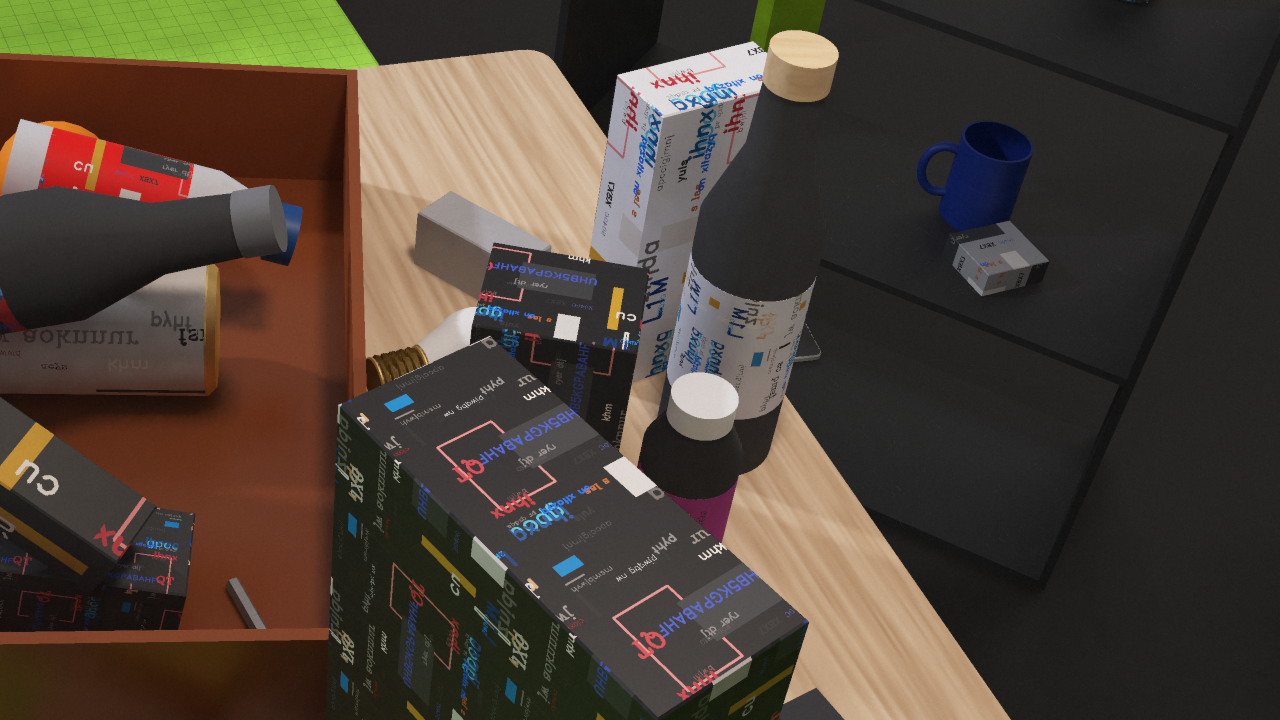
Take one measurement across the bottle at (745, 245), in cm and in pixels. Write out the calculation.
True size ≈ 5.8 cm
Opposite edges: (695, 232), (818, 264)
Apparent size = √((818 - 695)² + (264 - 232)²) = 127 px
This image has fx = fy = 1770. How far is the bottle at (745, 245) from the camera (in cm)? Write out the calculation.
Distance = focal length · true size / apparent size = 1770 · 5.8 / 127 = 80.8 cm
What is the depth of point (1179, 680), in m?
1.904
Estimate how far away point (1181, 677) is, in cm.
190.7
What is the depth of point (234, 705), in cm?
70.0
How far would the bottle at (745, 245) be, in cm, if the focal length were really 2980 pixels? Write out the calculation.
Distance = focal length · true size / apparent size = 2980 · 5.8 / 127 = 136.1 cm
